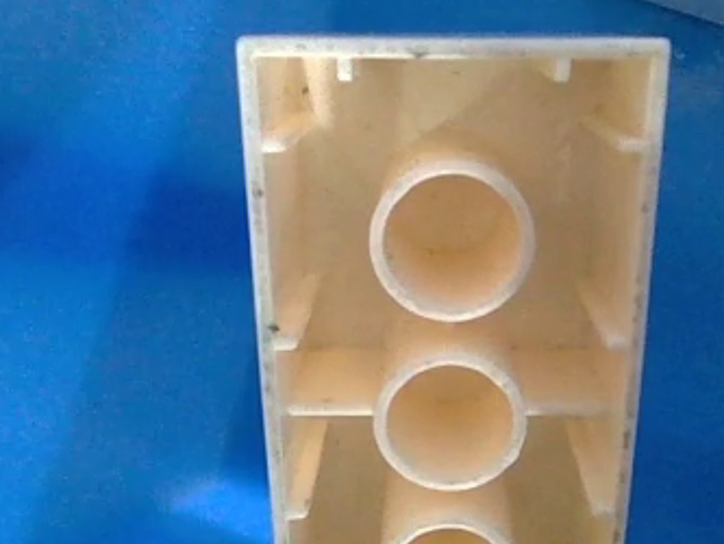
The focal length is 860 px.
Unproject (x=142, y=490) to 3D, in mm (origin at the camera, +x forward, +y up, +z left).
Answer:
(140, -35, 35)

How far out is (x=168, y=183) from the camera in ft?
0.43

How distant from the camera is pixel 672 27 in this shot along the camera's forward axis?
140 mm

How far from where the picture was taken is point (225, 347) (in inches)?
6.08

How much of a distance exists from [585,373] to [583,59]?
0.03 m

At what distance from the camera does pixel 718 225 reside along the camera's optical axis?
13.6cm

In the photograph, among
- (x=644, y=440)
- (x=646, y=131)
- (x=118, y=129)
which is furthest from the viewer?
(x=644, y=440)

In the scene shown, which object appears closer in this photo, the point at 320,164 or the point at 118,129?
the point at 320,164

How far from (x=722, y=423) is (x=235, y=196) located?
0.09 m

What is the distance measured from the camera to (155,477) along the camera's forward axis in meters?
0.14

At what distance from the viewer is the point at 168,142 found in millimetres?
129

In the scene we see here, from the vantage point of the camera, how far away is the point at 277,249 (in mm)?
68

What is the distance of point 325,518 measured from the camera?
0.08 m

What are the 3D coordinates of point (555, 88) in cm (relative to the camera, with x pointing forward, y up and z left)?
(6.9, 1.5, -1.6)

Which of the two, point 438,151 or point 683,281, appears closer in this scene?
point 438,151

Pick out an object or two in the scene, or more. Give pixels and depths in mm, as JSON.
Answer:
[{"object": "blue bin", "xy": [16, 122], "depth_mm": 102}]

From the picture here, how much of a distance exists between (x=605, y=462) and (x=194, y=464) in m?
0.10
